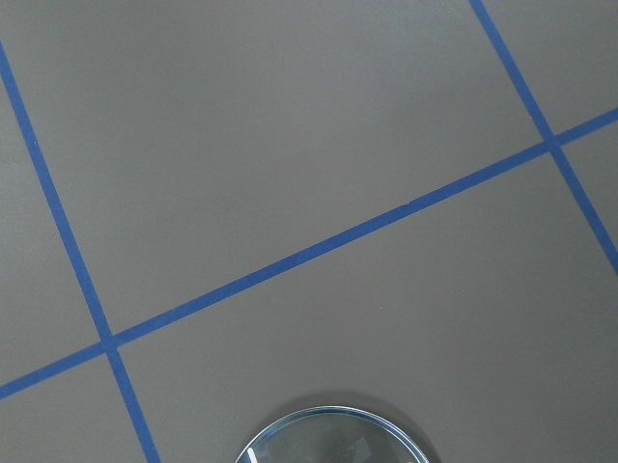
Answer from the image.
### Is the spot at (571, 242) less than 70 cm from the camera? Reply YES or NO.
YES

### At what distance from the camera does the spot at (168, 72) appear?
approx. 38.7 cm

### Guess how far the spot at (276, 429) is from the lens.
approx. 35.1 cm

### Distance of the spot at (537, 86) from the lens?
approx. 37.7 cm

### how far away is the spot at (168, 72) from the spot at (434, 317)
approx. 30.4 cm

